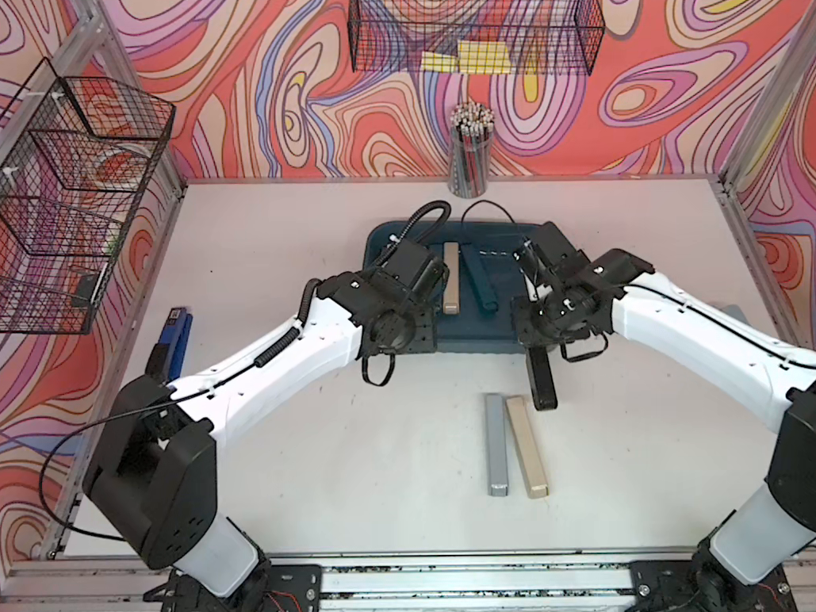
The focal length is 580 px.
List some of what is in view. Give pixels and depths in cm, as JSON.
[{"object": "grey bar", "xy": [496, 406], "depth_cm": 87.8}, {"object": "clear cup of pencils", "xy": [471, 146], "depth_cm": 109.3}]
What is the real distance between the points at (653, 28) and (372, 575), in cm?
97.0
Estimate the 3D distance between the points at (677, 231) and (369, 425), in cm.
69.7
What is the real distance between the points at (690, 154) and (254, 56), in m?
0.901
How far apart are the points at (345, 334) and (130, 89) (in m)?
0.550
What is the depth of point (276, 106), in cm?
113.2
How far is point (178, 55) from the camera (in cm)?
103.4
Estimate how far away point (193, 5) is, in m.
0.969
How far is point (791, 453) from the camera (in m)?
0.455
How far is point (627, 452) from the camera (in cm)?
87.3
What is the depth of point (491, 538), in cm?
80.3
